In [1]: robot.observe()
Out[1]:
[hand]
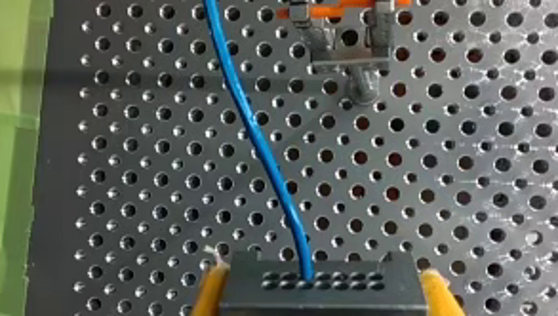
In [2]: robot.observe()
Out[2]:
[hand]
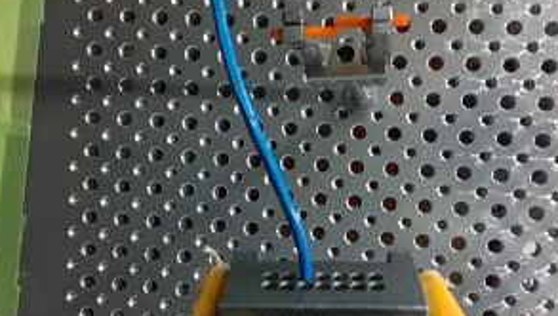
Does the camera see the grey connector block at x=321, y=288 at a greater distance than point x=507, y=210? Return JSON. {"estimate": false}
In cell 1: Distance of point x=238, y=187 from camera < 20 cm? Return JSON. {"estimate": false}
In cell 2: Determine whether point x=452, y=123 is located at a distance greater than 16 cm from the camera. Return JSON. {"estimate": true}
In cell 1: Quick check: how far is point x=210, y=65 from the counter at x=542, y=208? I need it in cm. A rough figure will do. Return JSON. {"estimate_cm": 21}
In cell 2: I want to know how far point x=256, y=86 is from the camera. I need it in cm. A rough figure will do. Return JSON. {"estimate_cm": 33}
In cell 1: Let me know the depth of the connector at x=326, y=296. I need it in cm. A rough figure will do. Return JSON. {"estimate_cm": 11}
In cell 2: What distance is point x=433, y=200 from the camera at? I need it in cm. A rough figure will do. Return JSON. {"estimate_cm": 31}
